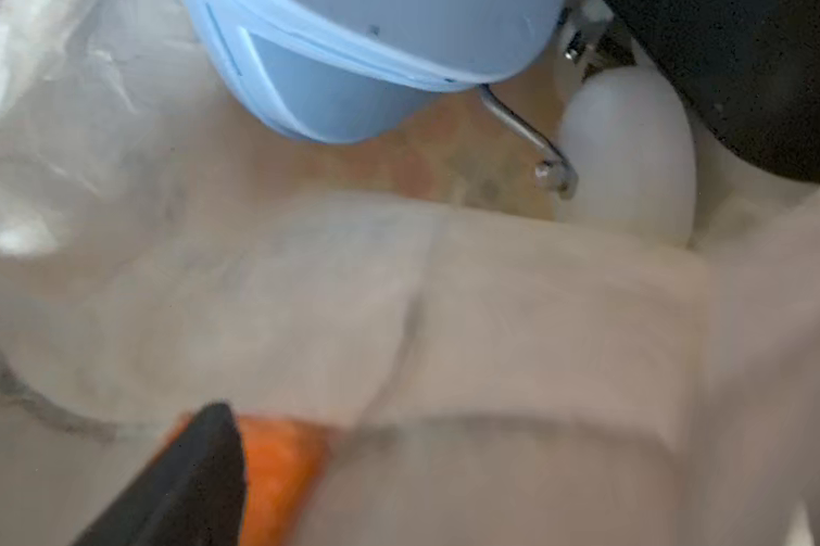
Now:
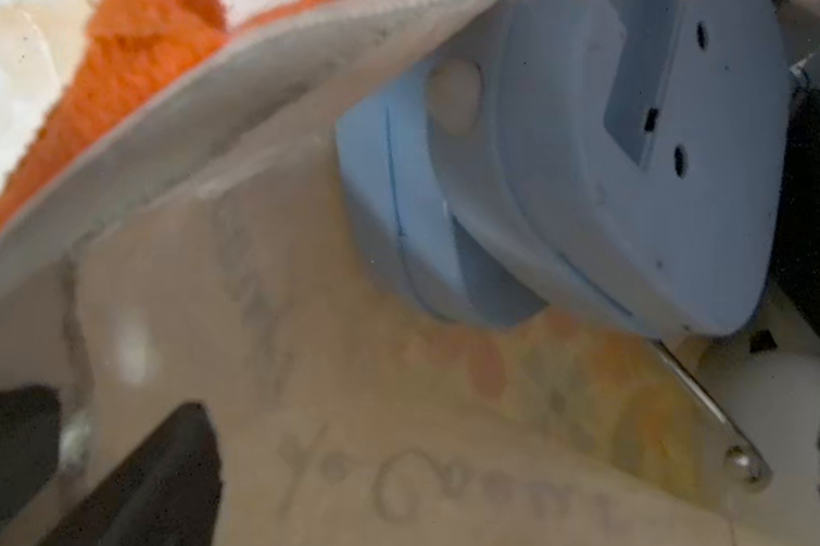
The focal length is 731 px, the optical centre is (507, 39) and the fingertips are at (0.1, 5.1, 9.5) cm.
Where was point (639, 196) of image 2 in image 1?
out of view
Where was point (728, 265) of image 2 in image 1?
[496, 15]
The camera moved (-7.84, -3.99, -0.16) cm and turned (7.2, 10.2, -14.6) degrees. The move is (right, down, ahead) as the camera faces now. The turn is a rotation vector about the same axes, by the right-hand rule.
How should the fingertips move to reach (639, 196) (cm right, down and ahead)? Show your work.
Same point in image 1: out of view, so can't triangulate
Depth ≈ 13.6 cm
Right of the camera ≈ 2.5 cm
Down from the camera ≈ 2.7 cm
From the fingertips = (right, down, depth) - fingertips = (2.5, 2.7, 13.6) - (0.1, 5.1, 9.5) = (2.4, -2.4, 4.1) cm
If I closed now, would that point be between the fingertips? no
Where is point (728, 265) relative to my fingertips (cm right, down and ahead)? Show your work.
Same point in image 1: (496, 15)
Lens distortion: small
With the camera's turn undone = (496, 15) rotated by (-7.2, -10.2, 14.6) degrees = (360, 88)
Parallax in x = 360 - 728 = -368 px
Pixels from centre = 360 - 507 = -147 px
Depth = (focal length · move right - pixels from centre · move ahead) / parallax = (731 · (-7.84) - (-147) · (-0.16)) / (-368) = (-5731.04 - 23.52) / (-368) = -5754.56 / (-368) = 15.6 cm
Right of the camera ≈ 4.7 cm
Down from the camera ≈ 4.5 cm
From the fingertips = (right, down, depth) - fingertips = (4.7, 4.5, 15.6) - (0.1, 5.1, 9.5) = (4.6, -0.6, 6.1) cm
If I closed now, would that point be between the fingertips? no
